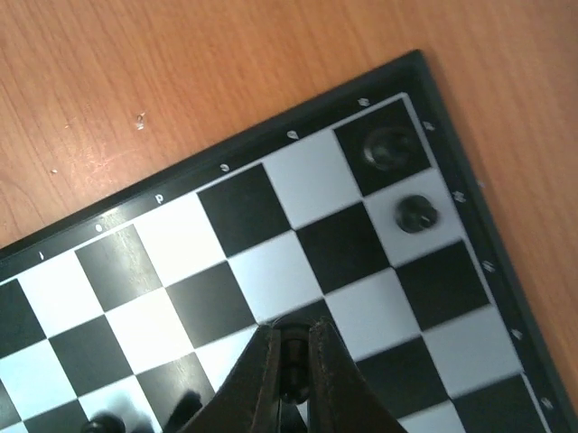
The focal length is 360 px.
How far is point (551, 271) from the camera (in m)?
0.159
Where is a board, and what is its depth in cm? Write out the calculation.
Position in the image: (341, 212)
Edge pixels: (17, 242), (499, 242)
Size in the image = 499 − 17 = 482 px
True size ≈ 21.2 cm
Depth = focal length × true size ÷ size in the image = 360 × 21.2 ÷ 482 = 15.8 cm
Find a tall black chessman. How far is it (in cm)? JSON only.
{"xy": [292, 363], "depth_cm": 8.6}
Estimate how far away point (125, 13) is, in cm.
16.3
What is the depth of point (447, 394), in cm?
15.2
